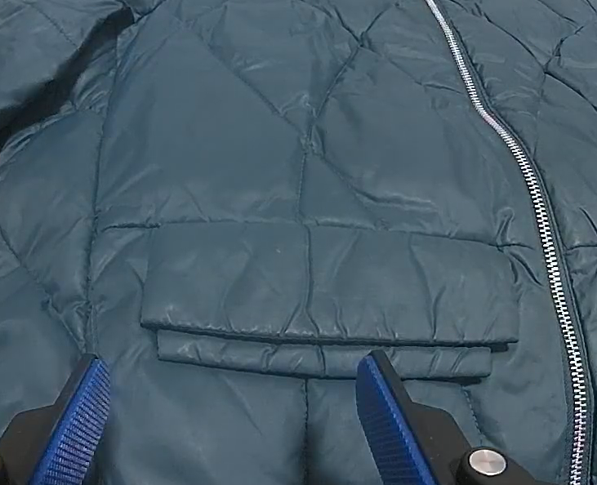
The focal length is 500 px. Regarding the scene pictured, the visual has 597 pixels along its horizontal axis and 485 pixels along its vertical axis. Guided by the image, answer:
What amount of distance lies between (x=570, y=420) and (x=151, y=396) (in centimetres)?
15.8

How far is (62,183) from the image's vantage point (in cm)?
19.8

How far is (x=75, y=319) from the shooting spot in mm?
167

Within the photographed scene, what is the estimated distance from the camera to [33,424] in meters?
0.080

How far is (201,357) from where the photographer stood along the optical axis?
0.157 m

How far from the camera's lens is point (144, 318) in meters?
0.159

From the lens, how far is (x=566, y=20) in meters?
0.340

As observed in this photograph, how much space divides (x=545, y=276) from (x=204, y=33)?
0.214 metres

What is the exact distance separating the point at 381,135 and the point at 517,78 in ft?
0.423

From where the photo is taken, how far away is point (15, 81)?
210 millimetres

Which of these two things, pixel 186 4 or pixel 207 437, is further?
pixel 186 4

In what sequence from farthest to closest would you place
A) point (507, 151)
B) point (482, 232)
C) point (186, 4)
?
point (186, 4) > point (507, 151) > point (482, 232)

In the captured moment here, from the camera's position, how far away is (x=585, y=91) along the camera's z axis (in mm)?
288

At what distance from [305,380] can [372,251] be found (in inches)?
2.07

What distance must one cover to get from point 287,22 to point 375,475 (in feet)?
0.795

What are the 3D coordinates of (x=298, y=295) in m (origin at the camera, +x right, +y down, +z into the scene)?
(0.000, 0.018, 0.170)

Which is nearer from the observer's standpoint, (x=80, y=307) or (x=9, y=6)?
(x=80, y=307)

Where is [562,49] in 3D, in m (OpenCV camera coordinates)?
(0.197, -0.138, 0.314)

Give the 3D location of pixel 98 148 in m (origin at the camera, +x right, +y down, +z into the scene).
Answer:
(-0.089, -0.043, 0.210)

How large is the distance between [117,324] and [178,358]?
0.025 metres

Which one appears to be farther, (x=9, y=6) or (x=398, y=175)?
(x=9, y=6)

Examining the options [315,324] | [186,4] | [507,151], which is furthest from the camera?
[186,4]

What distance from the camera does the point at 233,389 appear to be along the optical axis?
15.7cm
